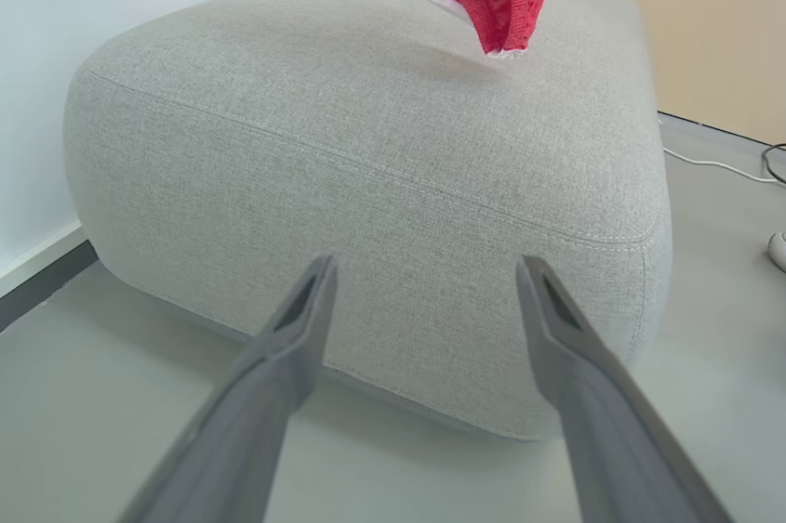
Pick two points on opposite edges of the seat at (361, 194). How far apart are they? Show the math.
Real size ≈ 51.1 cm
Edge pixels: (68, 179), (670, 210)
Apparent size = √((670 - 68)² + (210 - 179)²) = 603 px
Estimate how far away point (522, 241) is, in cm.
31.9
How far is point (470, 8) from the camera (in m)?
0.342
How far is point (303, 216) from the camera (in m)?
0.338
